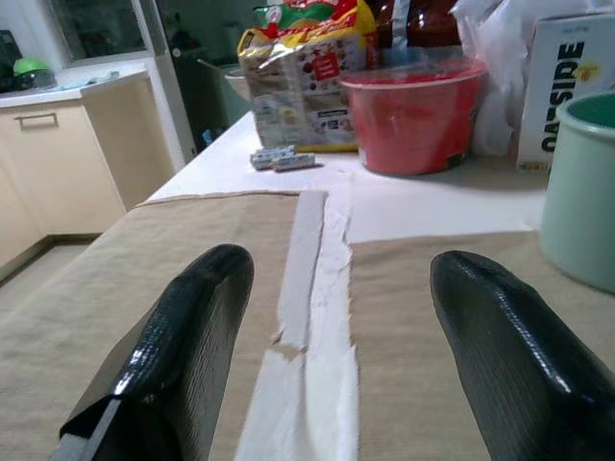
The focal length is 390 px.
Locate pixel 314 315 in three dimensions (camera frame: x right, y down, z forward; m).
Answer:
(0.002, 0.043, 0.199)

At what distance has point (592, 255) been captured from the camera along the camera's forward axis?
183mm

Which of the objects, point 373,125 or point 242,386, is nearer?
point 242,386

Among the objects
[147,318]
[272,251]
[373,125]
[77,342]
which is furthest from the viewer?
[373,125]

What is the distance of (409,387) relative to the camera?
15.4 cm

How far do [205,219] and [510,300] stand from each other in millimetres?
275

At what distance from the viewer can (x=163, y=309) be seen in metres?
0.07

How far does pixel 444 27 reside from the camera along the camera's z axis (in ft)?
1.21

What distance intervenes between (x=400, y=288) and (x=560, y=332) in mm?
146

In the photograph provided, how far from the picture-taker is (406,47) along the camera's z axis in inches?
15.67

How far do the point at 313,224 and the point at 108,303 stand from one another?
14.3cm

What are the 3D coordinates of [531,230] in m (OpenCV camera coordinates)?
(0.137, 0.000, 0.239)

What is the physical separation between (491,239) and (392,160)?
13.0 centimetres

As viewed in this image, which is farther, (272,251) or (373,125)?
(373,125)

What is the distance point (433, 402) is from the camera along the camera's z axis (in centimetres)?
14.7

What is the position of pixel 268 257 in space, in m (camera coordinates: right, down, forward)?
(-0.028, 0.018, 0.252)

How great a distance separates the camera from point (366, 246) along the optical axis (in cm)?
24.9

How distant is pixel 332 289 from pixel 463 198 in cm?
14.1

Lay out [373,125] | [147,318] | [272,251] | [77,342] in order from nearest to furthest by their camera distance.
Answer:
1. [147,318]
2. [77,342]
3. [272,251]
4. [373,125]

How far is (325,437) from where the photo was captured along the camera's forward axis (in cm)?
14.0

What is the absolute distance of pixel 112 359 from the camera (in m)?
0.06

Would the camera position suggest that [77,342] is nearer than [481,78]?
Yes

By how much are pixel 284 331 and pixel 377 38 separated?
34.4 centimetres
